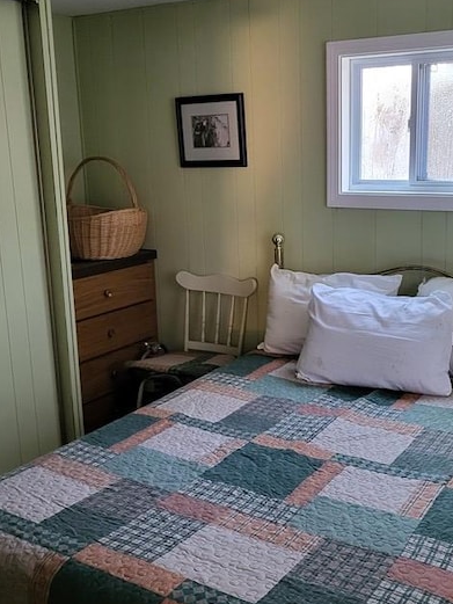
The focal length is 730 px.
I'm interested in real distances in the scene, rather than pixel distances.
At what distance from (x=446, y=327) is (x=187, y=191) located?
1.56 m

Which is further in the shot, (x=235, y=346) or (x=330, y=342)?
(x=235, y=346)

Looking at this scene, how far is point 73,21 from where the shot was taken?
3.80 meters

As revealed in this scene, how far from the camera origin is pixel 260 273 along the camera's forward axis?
11.6ft

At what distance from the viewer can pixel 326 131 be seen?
3204 mm

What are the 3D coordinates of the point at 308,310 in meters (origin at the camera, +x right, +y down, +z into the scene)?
(0.34, 0.03, 2.99)

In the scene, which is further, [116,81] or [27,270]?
[116,81]

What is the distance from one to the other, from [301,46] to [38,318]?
1.64 m

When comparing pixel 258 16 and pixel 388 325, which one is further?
pixel 258 16

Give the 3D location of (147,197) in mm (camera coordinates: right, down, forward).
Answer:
(-407, -540, 3798)

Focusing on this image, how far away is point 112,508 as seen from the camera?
6.52 ft

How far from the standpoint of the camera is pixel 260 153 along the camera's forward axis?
3411mm

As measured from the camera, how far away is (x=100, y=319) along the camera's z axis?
3.55 meters

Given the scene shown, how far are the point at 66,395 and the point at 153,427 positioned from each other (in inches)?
35.5

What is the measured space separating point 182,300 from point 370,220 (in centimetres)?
113

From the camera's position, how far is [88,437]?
2458 millimetres

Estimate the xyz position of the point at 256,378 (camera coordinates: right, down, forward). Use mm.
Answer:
(121, 307, 2939)

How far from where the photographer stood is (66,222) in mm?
3192

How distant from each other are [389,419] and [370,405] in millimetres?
137

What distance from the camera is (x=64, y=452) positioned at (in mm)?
2349

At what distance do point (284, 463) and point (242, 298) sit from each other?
149cm
